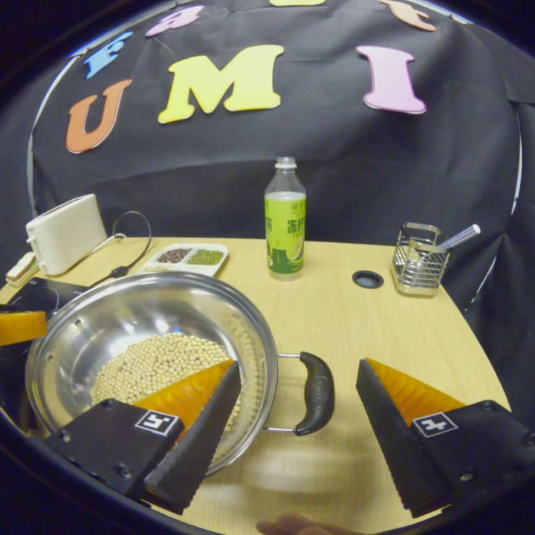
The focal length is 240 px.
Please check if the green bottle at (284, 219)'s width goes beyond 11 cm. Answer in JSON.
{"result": false}

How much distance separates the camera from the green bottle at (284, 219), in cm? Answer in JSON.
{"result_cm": 33.4}

